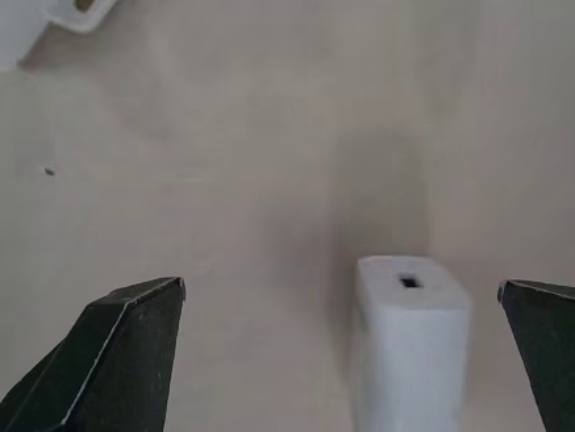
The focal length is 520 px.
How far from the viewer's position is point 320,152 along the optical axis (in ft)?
0.449

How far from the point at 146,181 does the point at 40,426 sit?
8.7 centimetres

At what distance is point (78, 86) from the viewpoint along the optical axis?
0.436ft

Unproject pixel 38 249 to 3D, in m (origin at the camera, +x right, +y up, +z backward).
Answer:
(-0.067, -0.009, -0.144)

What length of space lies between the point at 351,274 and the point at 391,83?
0.052 metres

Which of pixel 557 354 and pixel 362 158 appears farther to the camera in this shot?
pixel 362 158

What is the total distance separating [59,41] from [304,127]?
6.2 cm

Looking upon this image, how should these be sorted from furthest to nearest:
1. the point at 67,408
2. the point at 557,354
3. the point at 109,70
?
the point at 109,70 → the point at 557,354 → the point at 67,408

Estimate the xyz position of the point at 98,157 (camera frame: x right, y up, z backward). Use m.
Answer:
(-0.049, 0.015, -0.138)

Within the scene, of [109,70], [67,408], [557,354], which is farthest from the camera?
[109,70]

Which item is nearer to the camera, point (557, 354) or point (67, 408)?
point (67, 408)

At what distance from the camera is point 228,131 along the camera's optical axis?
0.135m

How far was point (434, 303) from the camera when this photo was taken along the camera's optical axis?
0.110 metres

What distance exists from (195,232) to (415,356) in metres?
0.066

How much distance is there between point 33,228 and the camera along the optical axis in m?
0.143

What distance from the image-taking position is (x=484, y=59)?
13.4cm

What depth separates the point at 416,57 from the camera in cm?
13.3

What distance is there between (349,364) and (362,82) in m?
0.078

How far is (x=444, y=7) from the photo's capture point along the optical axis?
0.431ft

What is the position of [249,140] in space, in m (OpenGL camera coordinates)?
(-0.009, 0.019, -0.136)

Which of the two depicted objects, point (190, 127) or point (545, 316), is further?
point (190, 127)

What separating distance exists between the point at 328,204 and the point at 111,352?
0.082 m

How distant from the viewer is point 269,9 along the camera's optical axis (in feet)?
0.424
